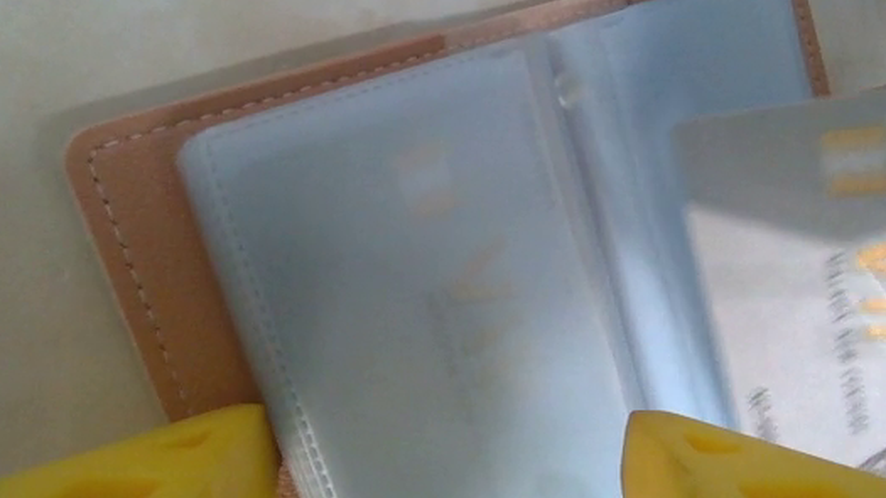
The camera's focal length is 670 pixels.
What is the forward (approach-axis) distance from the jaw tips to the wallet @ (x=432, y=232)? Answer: 0.8 in
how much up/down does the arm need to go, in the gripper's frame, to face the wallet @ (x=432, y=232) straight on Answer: up 0.9 in
